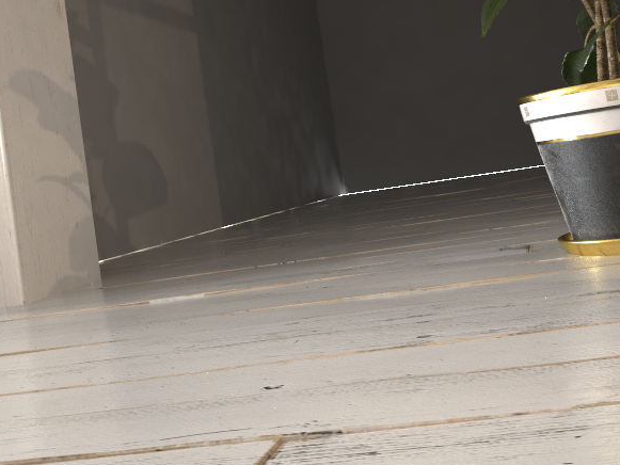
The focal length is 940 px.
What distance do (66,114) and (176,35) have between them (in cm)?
224

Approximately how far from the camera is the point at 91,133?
3846 mm

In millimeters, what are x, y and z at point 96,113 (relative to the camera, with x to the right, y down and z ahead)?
(-875, -490, 3908)

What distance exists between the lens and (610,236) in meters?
1.61

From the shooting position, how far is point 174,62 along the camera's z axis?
481cm

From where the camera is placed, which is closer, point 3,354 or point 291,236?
point 3,354

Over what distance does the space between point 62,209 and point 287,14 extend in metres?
4.85

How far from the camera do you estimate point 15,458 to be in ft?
2.92

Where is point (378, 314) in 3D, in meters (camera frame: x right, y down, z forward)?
(0.10, 0.12, 1.39)

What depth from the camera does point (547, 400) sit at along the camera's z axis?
31.1 inches

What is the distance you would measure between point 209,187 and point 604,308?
4.07 metres

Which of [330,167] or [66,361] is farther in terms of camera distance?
[330,167]

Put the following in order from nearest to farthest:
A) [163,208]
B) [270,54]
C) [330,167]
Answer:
[163,208], [270,54], [330,167]

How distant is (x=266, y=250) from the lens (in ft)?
9.93

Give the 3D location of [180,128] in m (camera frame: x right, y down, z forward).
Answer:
(-0.65, -0.53, 4.79)

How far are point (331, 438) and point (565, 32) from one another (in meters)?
7.56

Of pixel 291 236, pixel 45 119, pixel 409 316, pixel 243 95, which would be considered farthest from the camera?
pixel 243 95

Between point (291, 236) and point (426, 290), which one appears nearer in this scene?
point (426, 290)

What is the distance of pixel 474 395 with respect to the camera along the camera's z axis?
846 millimetres

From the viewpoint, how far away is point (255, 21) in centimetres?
633

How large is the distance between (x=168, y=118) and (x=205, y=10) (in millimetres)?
1019

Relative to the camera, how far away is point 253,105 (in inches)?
238

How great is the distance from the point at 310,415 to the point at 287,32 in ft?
21.3
